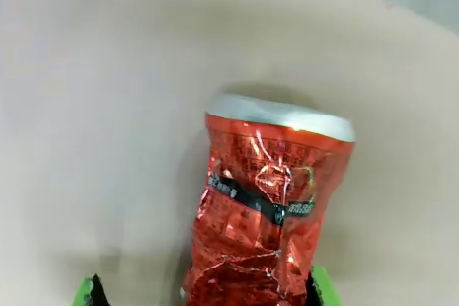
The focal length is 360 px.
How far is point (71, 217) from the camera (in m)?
0.149
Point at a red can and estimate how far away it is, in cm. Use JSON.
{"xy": [267, 248], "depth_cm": 10.5}
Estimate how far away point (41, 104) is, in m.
0.135
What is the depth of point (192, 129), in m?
0.138
